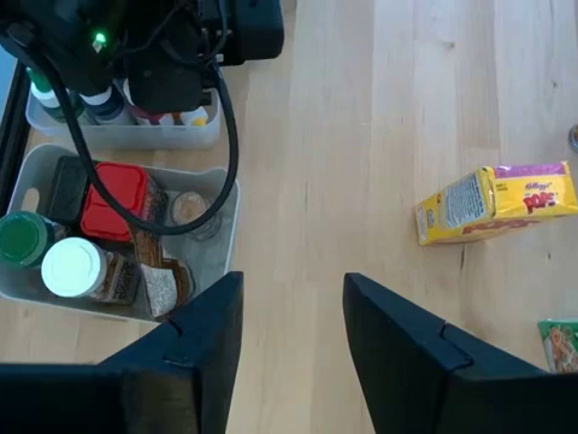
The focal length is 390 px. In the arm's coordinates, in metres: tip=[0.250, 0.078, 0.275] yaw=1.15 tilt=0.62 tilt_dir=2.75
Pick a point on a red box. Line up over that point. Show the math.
Red box: at (123, 176)
Where the gripper would land: (274, 317)
Offset right in the picture ≈ -0.128 m
Offset up in the picture ≈ 0.115 m
Picture right, in the arm's axes = (cos(yaw), sin(yaw)) = (cos(1.15), sin(1.15)) = (0.408, 0.913)
Picture up, in the arm's axes = (-sin(yaw), cos(yaw)) = (-0.913, 0.408)
Move = offset right · picture right + offset up · picture up = -0.128 · (0.408, 0.913) + 0.115 · (-0.913, 0.408) = (-0.157, -0.070) m
Target = tip + move = (0.250, 0.078) + (-0.157, -0.070) = (0.093, 0.008) m
Length of the move = √((-0.157)² + (-0.070)²) = 0.172 m
Lined up before moving (within 0.02 m)? 0.172 ≥ 0.02, so no
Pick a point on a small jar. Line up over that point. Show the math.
Small jar: at (86, 271)
Where the gripper would land: (274, 317)
Offset right in the picture ≈ -0.140 m
Offset up in the picture ≈ 0.029 m
Picture right, in the arm's axes = (cos(yaw), sin(yaw)) = (cos(1.15), sin(1.15)) = (0.408, 0.913)
Picture up, in the arm's axes = (-sin(yaw), cos(yaw)) = (-0.913, 0.408)
Move = offset right · picture right + offset up · picture up = -0.140 · (0.408, 0.913) + 0.029 · (-0.913, 0.408) = (-0.084, -0.116) m
Target = tip + move = (0.250, 0.078) + (-0.084, -0.116) = (0.166, -0.038) m
Length of the move = √((-0.084)² + (-0.116)²) = 0.143 m
Lined up before moving (within 0.02 m)? 0.143 ≥ 0.02, so no
